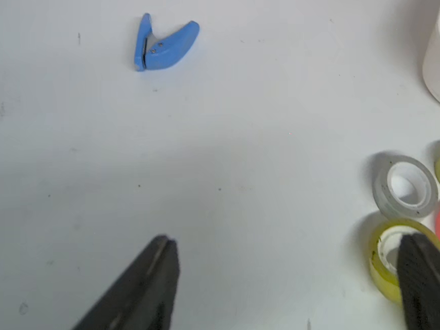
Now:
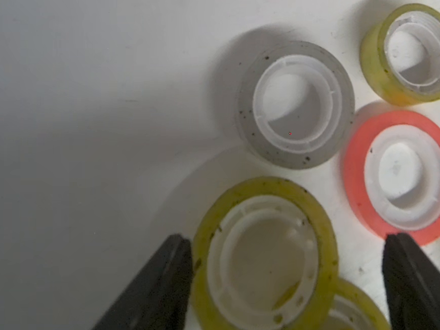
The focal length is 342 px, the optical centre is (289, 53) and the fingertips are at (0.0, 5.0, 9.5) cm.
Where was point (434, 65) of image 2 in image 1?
out of view
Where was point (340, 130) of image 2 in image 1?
[431, 203]
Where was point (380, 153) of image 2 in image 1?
out of view
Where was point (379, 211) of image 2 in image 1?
out of view
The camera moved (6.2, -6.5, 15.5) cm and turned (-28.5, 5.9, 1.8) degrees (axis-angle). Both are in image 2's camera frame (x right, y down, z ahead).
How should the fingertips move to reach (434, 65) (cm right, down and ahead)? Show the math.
Match in image 1: out of view, so can't triangulate
Estimated depth ≈ 16.1 cm
Right of the camera = (x − centre x) × depth ÷ focal length = (434 − 289) × 16.1 ÷ 342 = 6.8 cm
Down from the camera = (y − centre y) × depth ÷ focal length = (65 − 53) × 16.1 ÷ 342 = 0.6 cm
From the fingertips = (right, down, depth) − fingertips = (6.8, 0.6, 16.1) − (0.0, 5.0, 9.5) = (6.8, -4.4, 6.6) cm
Would the fingertips close on that exact spot? no
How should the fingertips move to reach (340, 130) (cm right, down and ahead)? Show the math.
Match in image 1: (431, 203)
Lens distortion: small, but non-square pixels can throw off triangulation
Estimated depth ≈ 13.2 cm
Right of the camera ≈ 1.9 cm
Down from the camera ≈ 2.8 cm
From the fingertips = (right, down, depth) − fingertips = (1.9, 2.8, 13.2) − (0.0, 5.0, 9.5) = (1.9, -2.2, 3.7) cm
Would the fingertips close on that exact spot? no
